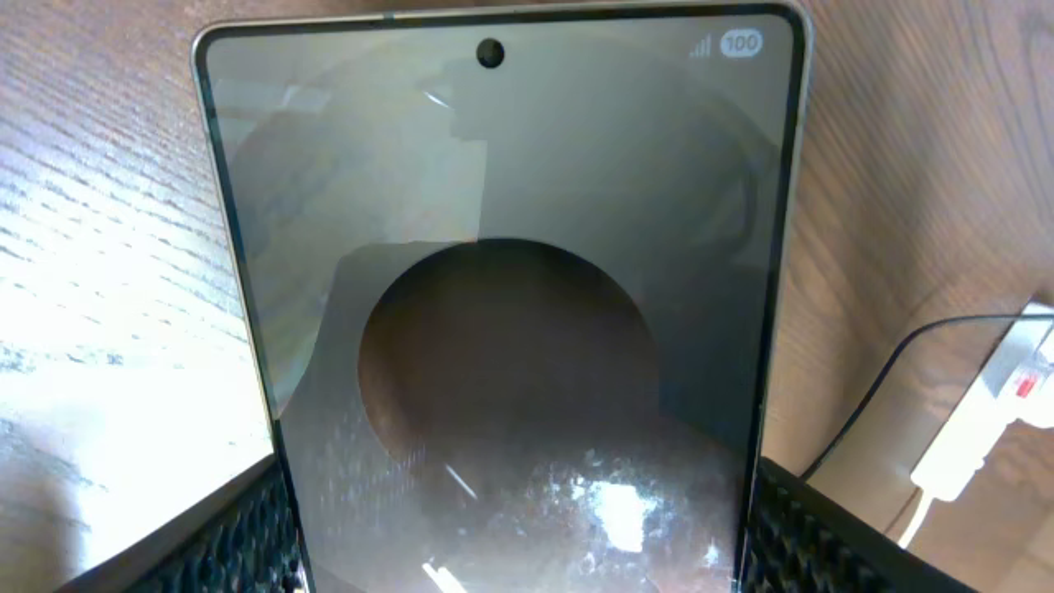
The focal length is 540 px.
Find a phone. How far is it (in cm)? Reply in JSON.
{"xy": [506, 170], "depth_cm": 6.7}
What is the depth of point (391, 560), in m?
0.088
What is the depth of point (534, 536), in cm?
8.6
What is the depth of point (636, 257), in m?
0.070
